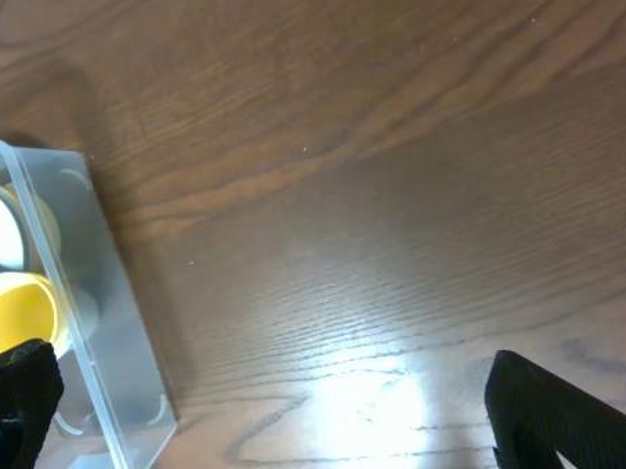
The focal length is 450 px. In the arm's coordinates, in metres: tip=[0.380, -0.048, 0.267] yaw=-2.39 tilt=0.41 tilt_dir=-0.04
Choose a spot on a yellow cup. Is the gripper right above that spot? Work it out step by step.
Yellow cup: pixel (8, 314)
Where the gripper would land: (371, 216)
Error right in the image ~ -0.278 m
Error up in the image ~ -0.081 m
Image right, in the arm's axes = (cos(yaw), sin(yaw)) = (cos(-2.39), sin(-2.39)) = (-0.731, -0.683)
Image up, in the arm's axes = (-sin(yaw), cos(yaw)) = (0.683, -0.731)
Move = error right * image right + error up * image up = -0.278 * (-0.731, -0.683) + (-0.081) * (0.683, -0.731) = (0.148, 0.249) m
Target = tip + move = (0.380, -0.048) + (0.148, 0.249) = (0.528, 0.201) m
Distance to move = sqrt(0.148**2 + 0.249**2) = 0.290 m
Lined up (within 0.02 m)? 0.290 >= 0.02, so no
